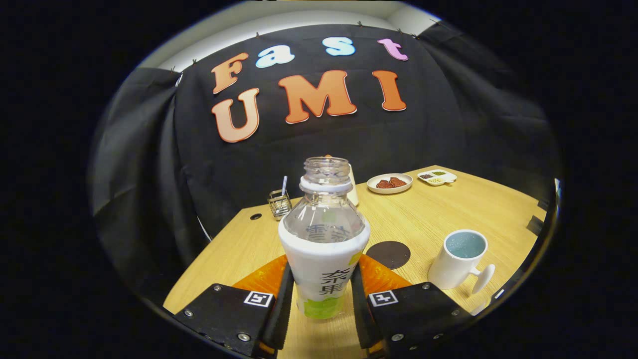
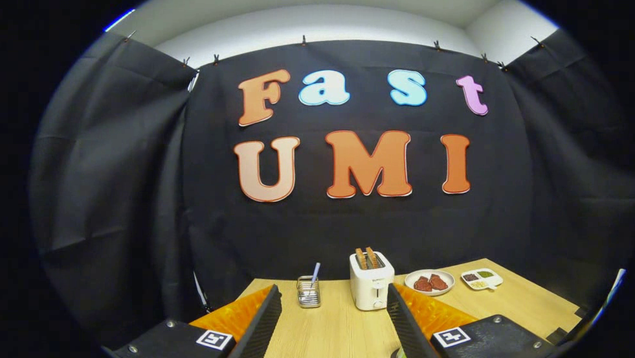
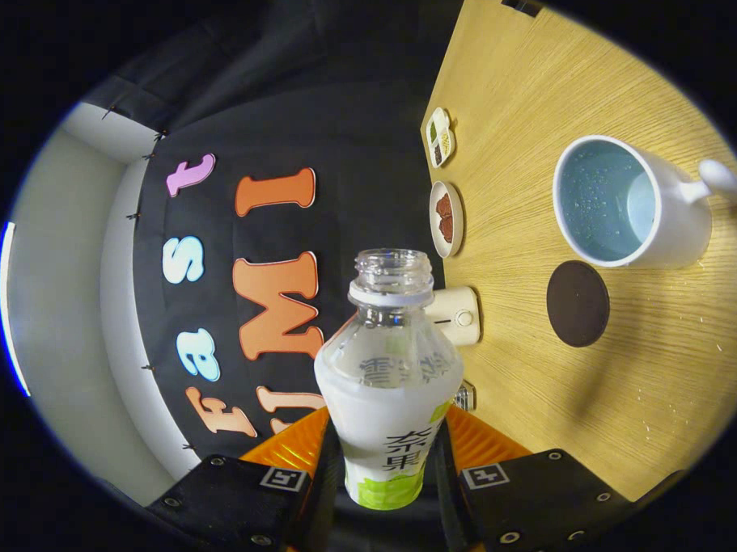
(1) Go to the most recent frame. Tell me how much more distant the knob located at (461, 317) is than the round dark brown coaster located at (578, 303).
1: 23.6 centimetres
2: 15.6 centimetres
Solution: 1
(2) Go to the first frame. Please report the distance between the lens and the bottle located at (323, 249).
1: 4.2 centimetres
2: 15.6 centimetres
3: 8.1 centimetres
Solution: 3
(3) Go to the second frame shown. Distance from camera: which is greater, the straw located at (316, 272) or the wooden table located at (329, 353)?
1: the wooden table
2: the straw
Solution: 2
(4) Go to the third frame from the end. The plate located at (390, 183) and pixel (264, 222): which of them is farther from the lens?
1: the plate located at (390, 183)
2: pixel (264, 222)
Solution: 1
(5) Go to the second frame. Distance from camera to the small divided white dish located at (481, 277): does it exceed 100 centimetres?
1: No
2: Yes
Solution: 1
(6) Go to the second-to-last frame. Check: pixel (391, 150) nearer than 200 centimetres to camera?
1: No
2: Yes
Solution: 2
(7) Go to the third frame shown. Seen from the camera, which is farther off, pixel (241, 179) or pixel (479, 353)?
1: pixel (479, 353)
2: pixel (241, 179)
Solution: 2
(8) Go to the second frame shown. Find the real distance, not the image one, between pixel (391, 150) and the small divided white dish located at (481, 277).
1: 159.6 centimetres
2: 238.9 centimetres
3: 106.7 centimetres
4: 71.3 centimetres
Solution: 4
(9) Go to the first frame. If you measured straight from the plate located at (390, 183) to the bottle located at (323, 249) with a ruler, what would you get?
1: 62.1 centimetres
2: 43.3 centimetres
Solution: 1
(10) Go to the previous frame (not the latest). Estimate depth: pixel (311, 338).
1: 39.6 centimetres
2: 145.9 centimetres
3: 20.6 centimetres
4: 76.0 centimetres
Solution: 1
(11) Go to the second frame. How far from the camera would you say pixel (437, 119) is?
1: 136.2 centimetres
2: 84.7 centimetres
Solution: 2
